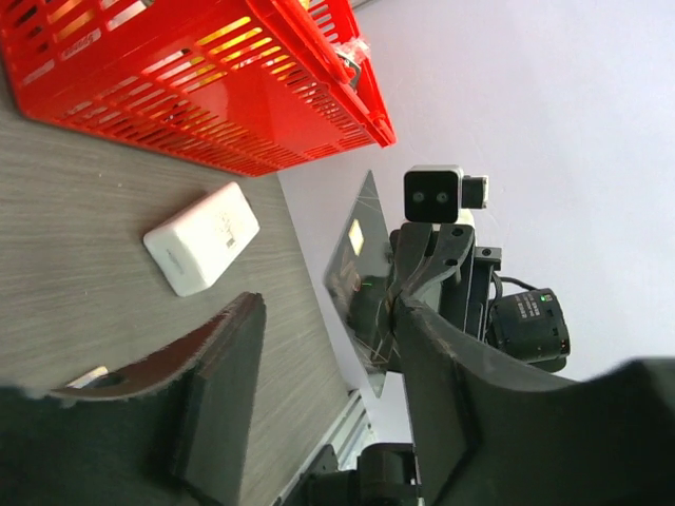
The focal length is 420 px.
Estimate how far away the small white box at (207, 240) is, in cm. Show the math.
Real size ≈ 7.3 cm
Edges: (188, 209), (225, 269)
Apparent size = √((225 - 188)² + (269 - 209)²) = 70 px
Depth = focal length × real size / apparent size = 420 × 7.3 / 70 = 43.8 cm
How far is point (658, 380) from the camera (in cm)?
3.6
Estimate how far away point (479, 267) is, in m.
0.286
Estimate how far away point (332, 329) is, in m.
0.791
